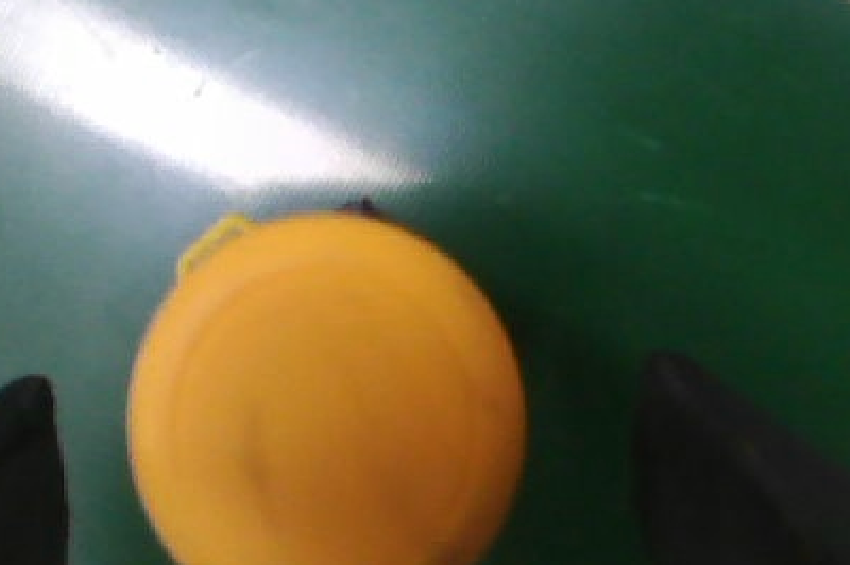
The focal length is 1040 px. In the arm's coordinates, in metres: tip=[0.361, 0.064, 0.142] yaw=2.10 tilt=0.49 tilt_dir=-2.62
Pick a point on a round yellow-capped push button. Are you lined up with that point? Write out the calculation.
Round yellow-capped push button: at (328, 417)
Where the gripper would land: (367, 449)
Offset right in the image ≈ -0.005 m
Offset up in the image ≈ 0.004 m
Image right, in the arm's axes = (cos(yaw), sin(yaw)) = (cos(2.10), sin(2.10)) = (-0.505, 0.863)
Image up, in the arm's axes = (-sin(yaw), cos(yaw)) = (-0.863, -0.505)
Move = offset right × image right + offset up × image up = -0.005 × (-0.505, 0.863) + 0.004 × (-0.863, -0.505) = (-0.001, -0.006) m
Goal = tip + move = (0.361, 0.064) + (-0.001, -0.006) = (0.360, 0.058) m
Length of the move = √((-0.001)² + (-0.006)²) = 0.006 m
Lined up (within 0.02 m)? 0.006 < 0.02, so yes
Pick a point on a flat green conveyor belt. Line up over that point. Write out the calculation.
Flat green conveyor belt: at (666, 143)
Where the gripper would land: (367, 449)
Offset right in the image ≈ 0.051 m
Offset up in the image ≈ 0.041 m
Image right, in the arm's axes = (cos(yaw), sin(yaw)) = (cos(2.10), sin(2.10)) = (-0.505, 0.863)
Image up, in the arm's axes = (-sin(yaw), cos(yaw)) = (-0.863, -0.505)
Move = offset right × image right + offset up × image up = 0.051 × (-0.505, 0.863) + 0.041 × (-0.863, -0.505) = (-0.061, 0.023) m
Goal = tip + move = (0.361, 0.064) + (-0.061, 0.023) = (0.300, 0.087) m
Length of the move = √((-0.061)² + 0.023²) = 0.065 m
Lined up already (within 0.02 m)? 0.065 ≥ 0.02, so no
